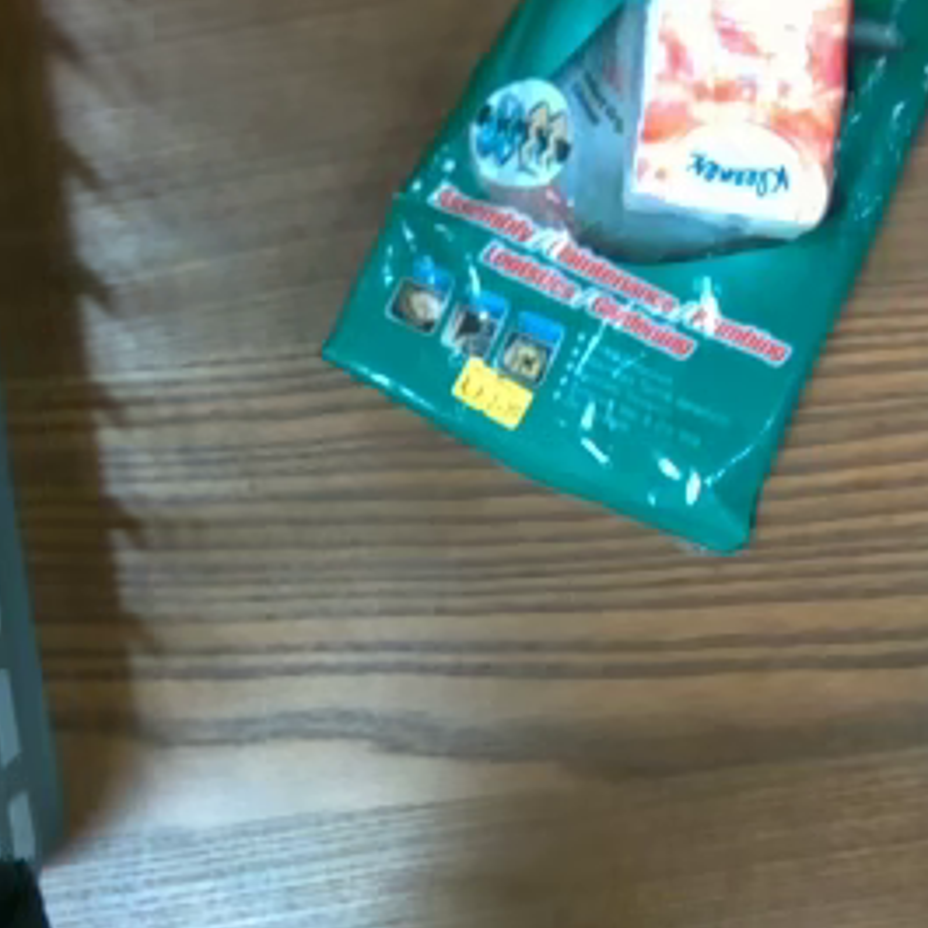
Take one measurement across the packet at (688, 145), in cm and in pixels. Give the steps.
Physical span ≈ 12.5 cm
Edges: (483, 56), (875, 227)
Span in pixels = √((875 − 483)² + (227 − 56)²) = 428 px
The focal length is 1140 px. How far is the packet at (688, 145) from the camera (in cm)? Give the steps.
Depth = focal length × physical span / span in pixels = 1140 × 12.5 / 428 = 33.3 cm
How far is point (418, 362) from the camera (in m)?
0.33
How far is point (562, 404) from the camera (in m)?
0.34
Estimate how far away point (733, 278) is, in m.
0.34
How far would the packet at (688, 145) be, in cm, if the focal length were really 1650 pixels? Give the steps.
Depth = focal length × physical span / span in pixels = 1650 × 12.5 / 428 = 48.2 cm
